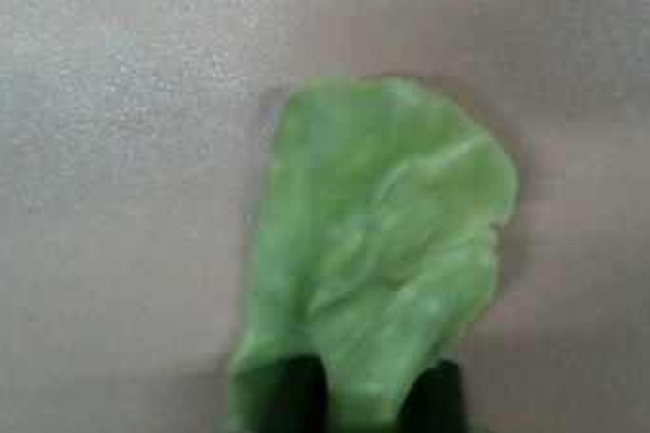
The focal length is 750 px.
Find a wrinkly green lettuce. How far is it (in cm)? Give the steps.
Position in the image: (388, 194)
Edge pixels: (246, 317), (439, 357)
Size in the image = √((439 − 246)² + (357 − 317)²) = 197 px
True size ≈ 3.7 cm
Depth = focal length × true size / size in the image = 750 × 3.7 / 197 = 14.1 cm
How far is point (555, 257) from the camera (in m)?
0.15
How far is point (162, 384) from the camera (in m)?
0.15
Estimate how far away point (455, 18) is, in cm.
14.7
